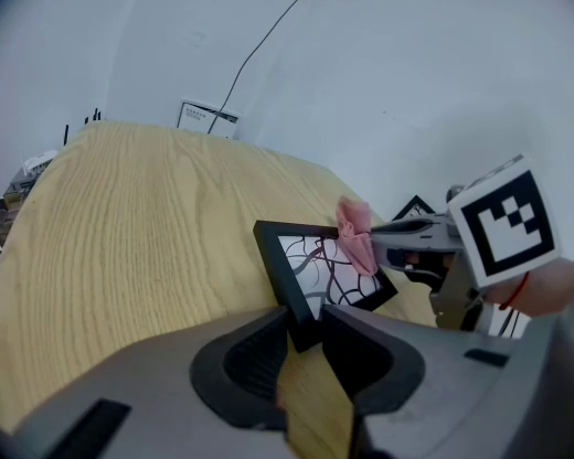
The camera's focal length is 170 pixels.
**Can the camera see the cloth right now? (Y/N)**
Y

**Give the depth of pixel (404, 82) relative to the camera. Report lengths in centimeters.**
approximately 30.0 cm

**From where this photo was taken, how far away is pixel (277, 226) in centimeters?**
approximately 16.6 cm

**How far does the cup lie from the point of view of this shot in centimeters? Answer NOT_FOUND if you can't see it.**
NOT_FOUND

